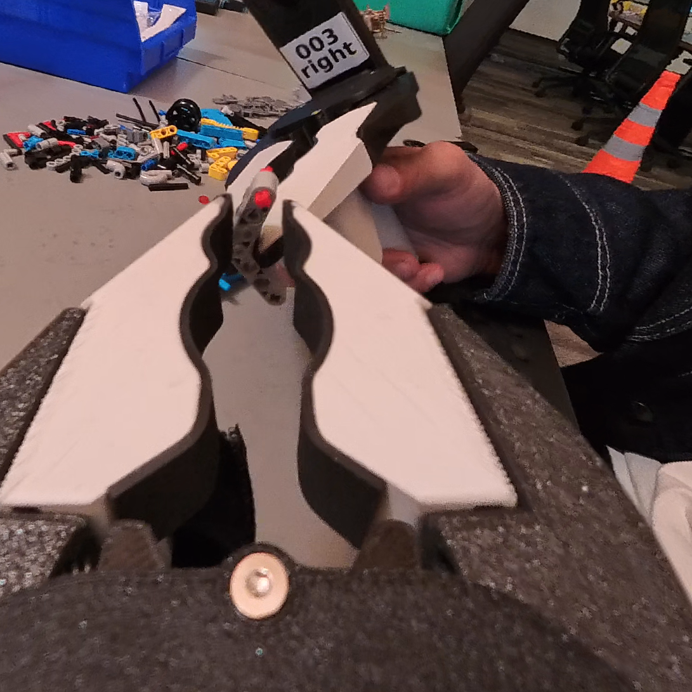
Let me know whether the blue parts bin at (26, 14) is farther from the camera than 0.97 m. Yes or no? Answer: no
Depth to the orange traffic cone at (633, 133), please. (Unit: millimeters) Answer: 1789 mm
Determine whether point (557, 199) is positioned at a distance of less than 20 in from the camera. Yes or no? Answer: yes
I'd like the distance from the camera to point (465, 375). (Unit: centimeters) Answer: 8.7 cm
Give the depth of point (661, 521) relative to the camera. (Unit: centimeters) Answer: 31.6 cm
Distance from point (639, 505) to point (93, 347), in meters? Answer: 0.356 m
